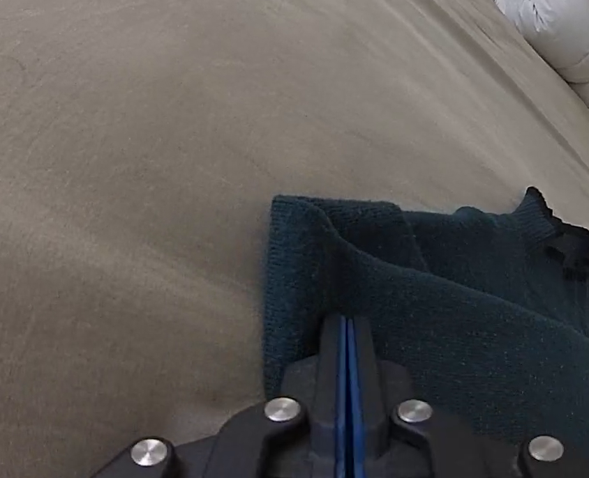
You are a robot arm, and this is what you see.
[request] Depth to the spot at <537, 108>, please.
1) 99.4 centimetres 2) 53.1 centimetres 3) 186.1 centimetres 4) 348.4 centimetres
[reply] 2
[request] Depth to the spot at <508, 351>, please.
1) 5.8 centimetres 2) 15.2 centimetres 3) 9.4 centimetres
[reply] 2
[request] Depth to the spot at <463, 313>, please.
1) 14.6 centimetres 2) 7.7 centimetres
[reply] 1
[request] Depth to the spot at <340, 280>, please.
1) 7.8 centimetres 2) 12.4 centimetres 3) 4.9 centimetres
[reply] 2
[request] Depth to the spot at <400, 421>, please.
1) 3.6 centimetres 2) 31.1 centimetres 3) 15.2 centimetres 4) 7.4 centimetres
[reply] 4
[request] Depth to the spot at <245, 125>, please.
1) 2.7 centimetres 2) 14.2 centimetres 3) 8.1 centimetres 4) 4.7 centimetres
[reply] 2
